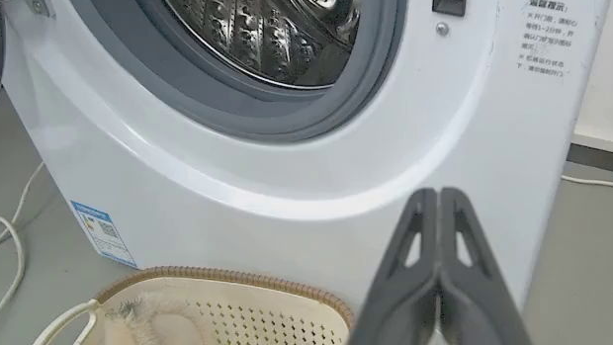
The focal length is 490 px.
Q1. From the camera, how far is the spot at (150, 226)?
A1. 66.3cm.

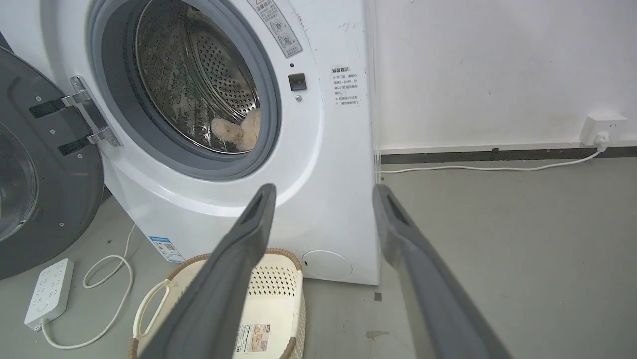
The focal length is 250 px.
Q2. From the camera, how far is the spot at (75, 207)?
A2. 46.4cm.

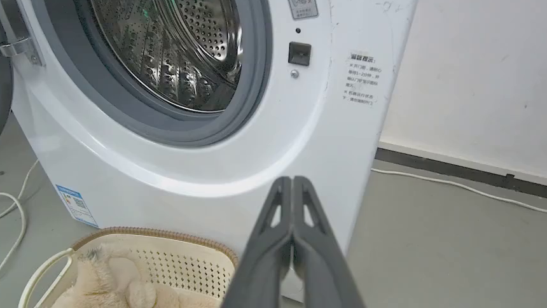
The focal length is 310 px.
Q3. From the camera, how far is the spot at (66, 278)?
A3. 49.8cm.

